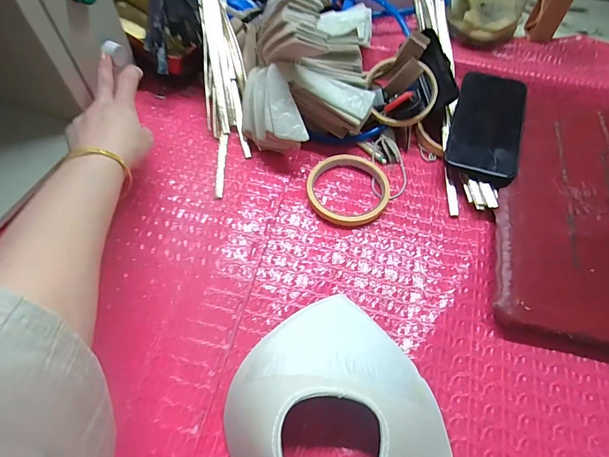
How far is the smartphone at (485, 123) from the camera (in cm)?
44.1
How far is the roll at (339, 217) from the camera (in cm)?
41.1
